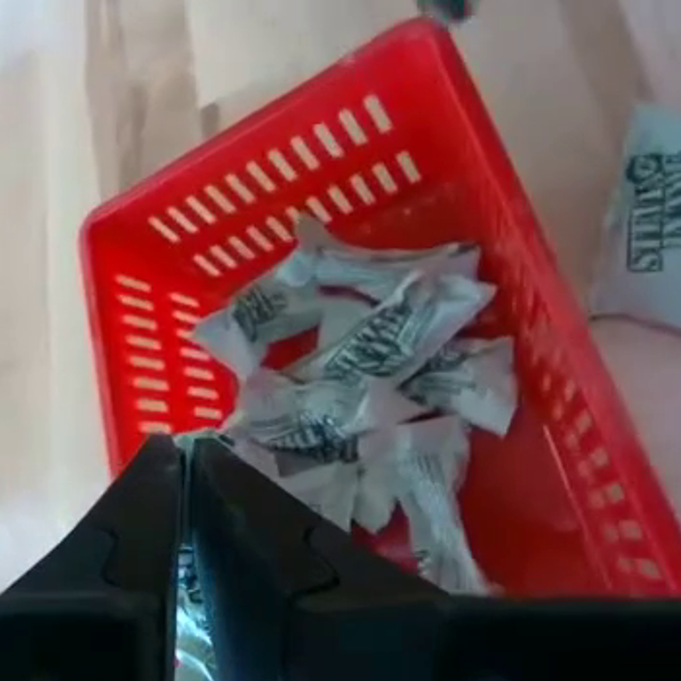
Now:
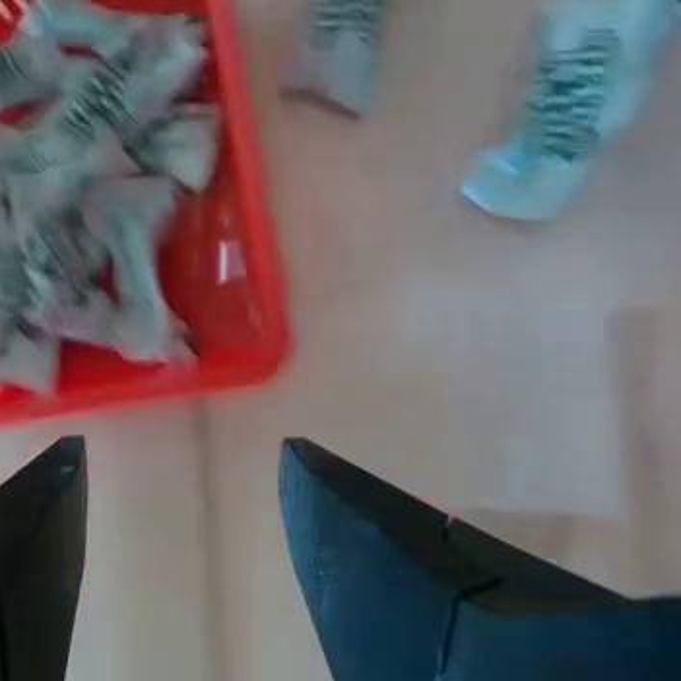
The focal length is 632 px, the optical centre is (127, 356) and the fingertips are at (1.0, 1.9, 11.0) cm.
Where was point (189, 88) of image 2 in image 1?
[474, 325]
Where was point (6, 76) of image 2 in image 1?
[263, 321]
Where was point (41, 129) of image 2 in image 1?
[307, 377]
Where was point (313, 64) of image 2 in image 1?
[635, 290]
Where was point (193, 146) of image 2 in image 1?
[485, 384]
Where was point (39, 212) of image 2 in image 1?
[313, 469]
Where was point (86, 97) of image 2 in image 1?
[356, 345]
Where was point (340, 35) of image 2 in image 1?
[666, 255]
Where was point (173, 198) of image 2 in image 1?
[468, 442]
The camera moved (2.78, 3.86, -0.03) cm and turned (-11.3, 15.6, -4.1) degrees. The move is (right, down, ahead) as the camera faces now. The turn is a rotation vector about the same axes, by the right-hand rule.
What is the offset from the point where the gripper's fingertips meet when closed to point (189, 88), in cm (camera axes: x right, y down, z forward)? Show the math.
In image 1: (474, 325)
Lens distortion: small
Corrected for the turn = (474, 325) rotated by (11.3, -15.6, 4.1) degrees = (286, 224)
Parallax in y = 224 - 88 = 136 px
Pixels from centre = 224 - 356 = -132 px
Depth = (focal length · move down - pixels from centre · move ahead) / parallax = (632 · 3.86 - (-132) · (-0.03)) / 136 = (2439.52 - 3.96) / 136 = 2435.56 / 136 = 17.9 cm
Right of the camera = (x - centre x) · depth / focal length = (189 - 127) · 17.9 / 632 = 1.8 cm
Down from the camera = (y - centre y) · depth / focal length = (88 - 356) · 17.9 / 632 = -7.6 cm
Offset = (right, down, depth) - fingertips = (1.8, -7.6, 17.9) - (1.0, 1.9, 11.0) = (0.8, -9.5, 6.9) cm
Between the fingers? no
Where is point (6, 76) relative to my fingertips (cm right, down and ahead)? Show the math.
In image 1: (263, 321)
Lens distortion: small
Corrected for the turn = (263, 321) rotated by (11.3, -15.6, 4.1) degrees = (97, 198)
Parallax in y = 198 - 76 = 122 px
Pixels from centre = 198 - 356 = -158 px
Depth = (focal length · move down - pixels from centre · move ahead) / parallax = (632 · 3.86 - (-158) · (-0.03)) / 122 = (2439.52 - 4.74) / 122 = 2434.78 / 122 = 20.0 cm
Right of the camera = (x - centre x) · depth / focal length = (6 - 127) · 20.0 / 632 = -3.8 cm
Down from the camera = (y - centre y) · depth / focal length = (76 - 356) · 20.0 / 632 = -8.9 cm
Offset = (right, down, depth) - fingertips = (-3.8, -8.9, 20.0) - (1.0, 1.9, 11.0) = (-4.8, -10.8, 9.0) cm
Between the fingers? no
